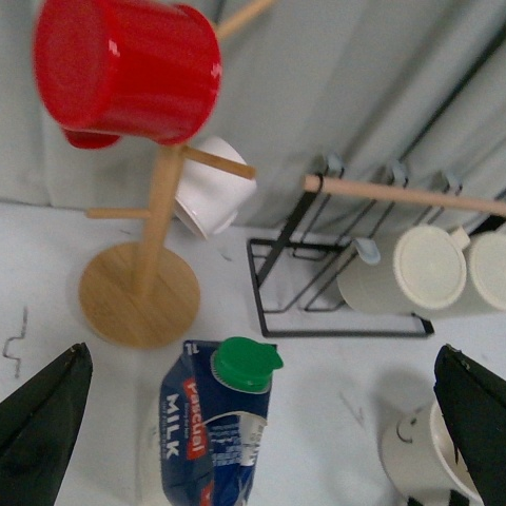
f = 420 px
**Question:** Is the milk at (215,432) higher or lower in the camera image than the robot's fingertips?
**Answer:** The milk at (215,432) is lower in the camera image.

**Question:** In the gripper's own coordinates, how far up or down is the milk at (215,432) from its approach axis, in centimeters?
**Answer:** The gripper's vertical error to the milk at (215,432), expressed in its own frame, is 9.7 centimeters down.

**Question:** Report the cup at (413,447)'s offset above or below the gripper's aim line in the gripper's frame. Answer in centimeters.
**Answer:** For the arm to point straight at the cup at (413,447), its up/down shift in the tool frame is 26.0 centimeters down.

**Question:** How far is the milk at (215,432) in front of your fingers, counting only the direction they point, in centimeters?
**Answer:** Moving straight along its axis, the tool tip reaches the level of the milk at (215,432) after 5.0 centimeters.

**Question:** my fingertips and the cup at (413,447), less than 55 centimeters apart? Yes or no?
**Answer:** yes

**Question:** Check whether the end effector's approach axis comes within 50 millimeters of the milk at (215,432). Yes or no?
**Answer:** no

